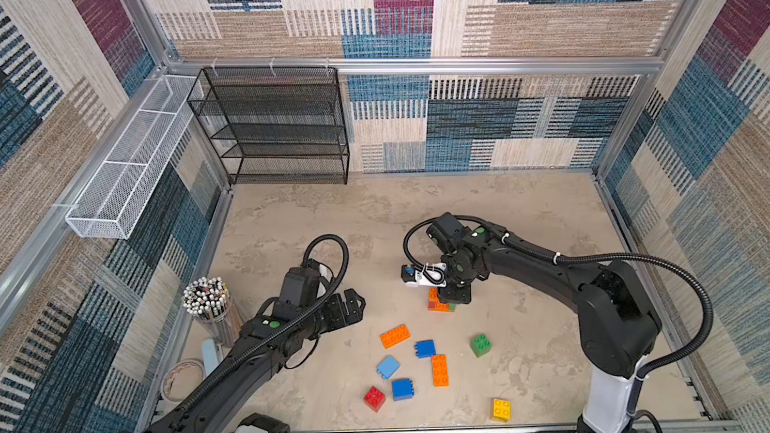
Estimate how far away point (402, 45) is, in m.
0.946
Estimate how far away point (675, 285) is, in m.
0.956
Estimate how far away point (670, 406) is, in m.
0.814
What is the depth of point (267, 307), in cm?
66.5
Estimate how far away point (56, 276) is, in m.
0.654
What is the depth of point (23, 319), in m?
0.596
